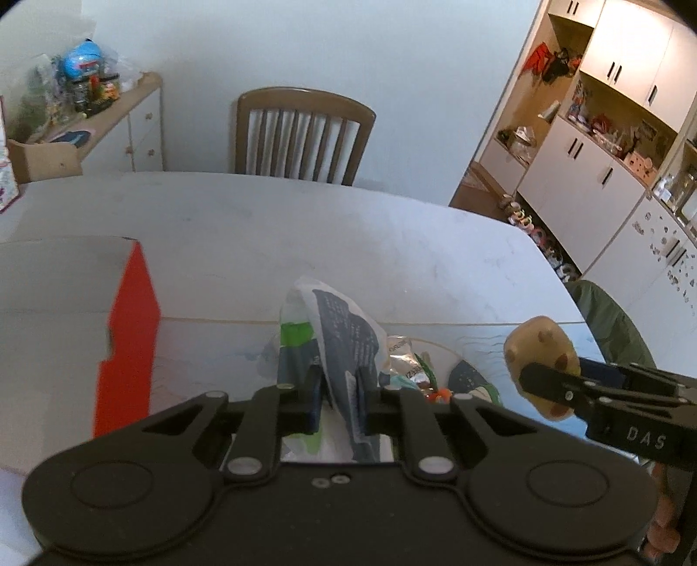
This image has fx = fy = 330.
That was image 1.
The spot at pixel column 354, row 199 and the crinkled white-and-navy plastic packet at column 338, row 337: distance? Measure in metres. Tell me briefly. They're about 0.435 m apart.
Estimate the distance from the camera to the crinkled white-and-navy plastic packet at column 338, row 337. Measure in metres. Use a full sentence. The camera is 0.139 m from the crinkled white-and-navy plastic packet at column 338, row 337.
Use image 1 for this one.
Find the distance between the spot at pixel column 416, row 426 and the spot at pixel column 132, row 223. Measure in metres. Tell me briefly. It comes to 0.468 m.
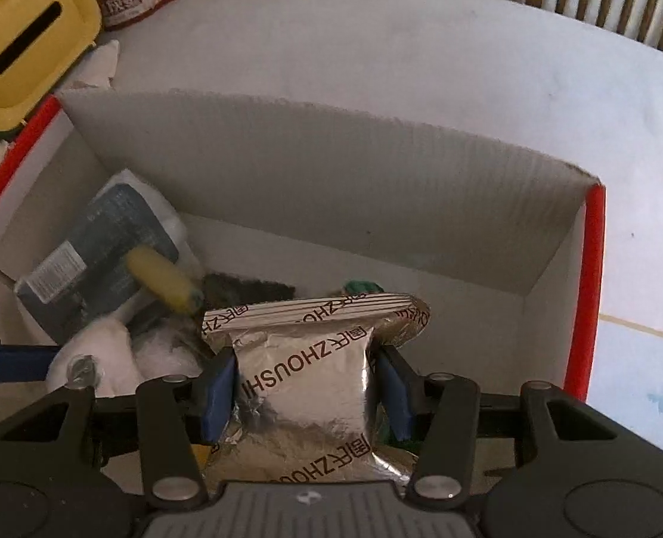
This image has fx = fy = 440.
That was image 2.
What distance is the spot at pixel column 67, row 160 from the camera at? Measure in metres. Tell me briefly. 0.219 m.
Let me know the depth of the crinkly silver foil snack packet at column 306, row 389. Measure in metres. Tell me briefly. It's roughly 0.121 m from the lens.
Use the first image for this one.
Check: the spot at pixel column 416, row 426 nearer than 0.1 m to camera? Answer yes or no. Yes
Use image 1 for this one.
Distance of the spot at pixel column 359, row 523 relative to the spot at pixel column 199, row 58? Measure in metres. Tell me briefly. 1.170 m or so.
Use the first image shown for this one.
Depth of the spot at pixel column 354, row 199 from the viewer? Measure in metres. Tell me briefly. The depth is 0.533 m.
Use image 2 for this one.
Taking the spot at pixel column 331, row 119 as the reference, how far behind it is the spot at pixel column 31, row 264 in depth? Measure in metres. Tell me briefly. Close to 0.047 m.
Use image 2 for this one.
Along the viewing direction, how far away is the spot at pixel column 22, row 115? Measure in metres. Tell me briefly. About 0.324 m.
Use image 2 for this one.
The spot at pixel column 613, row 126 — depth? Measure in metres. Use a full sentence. The spot at pixel column 613, row 126 sits about 0.278 m away.
